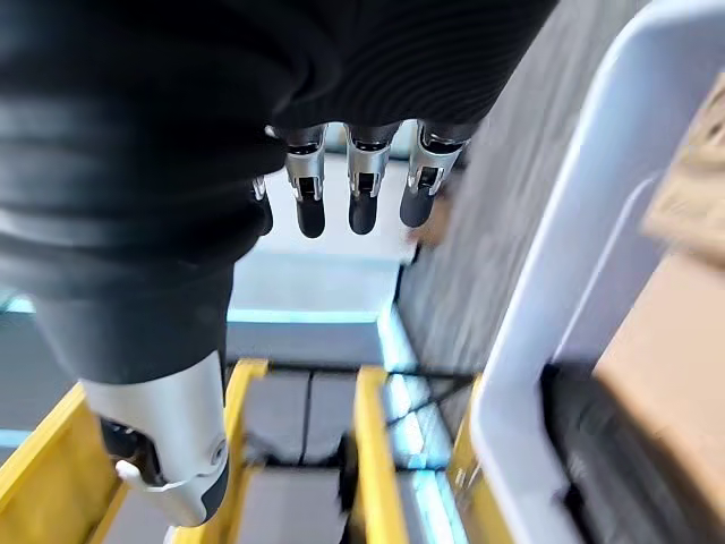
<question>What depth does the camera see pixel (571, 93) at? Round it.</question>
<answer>89 cm</answer>
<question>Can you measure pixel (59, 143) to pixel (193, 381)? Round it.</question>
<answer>4 cm</answer>
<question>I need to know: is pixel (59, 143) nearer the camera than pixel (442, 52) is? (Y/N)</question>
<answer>Y</answer>
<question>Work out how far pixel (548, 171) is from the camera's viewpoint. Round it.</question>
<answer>96 cm</answer>
